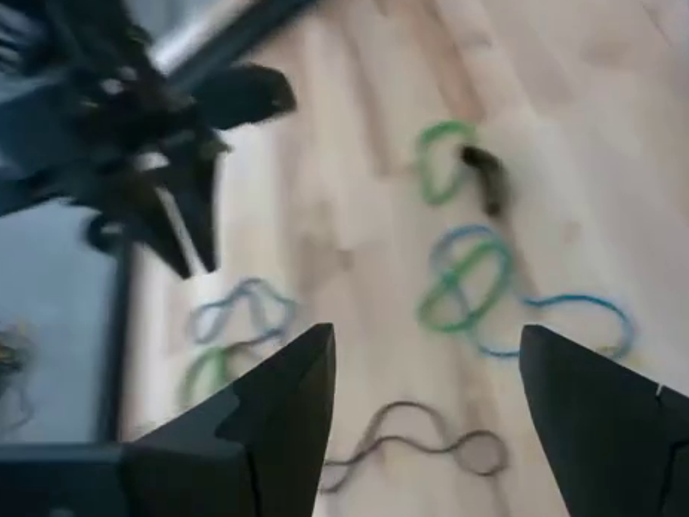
Q: For this photo, is the point at (40, 394) or the point at (31, 70) closer to the camera? Return JSON.
A: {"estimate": "point at (31, 70)"}
Q: For this photo, is the point at (131, 198) or the point at (5, 416) closer to the camera? Return JSON.
A: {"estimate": "point at (131, 198)"}
Q: For this photo, is the point at (376, 159) or the point at (8, 285) closer to the camera? Return JSON.
A: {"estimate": "point at (376, 159)"}
Q: camera to the point at (14, 187) distance pls
[centimetres] Return JSON.
A: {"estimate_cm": 27.8}
Q: Distance between the point at (31, 70) and the point at (8, 285) please
[centimetres] Return JSON.
A: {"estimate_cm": 351.8}
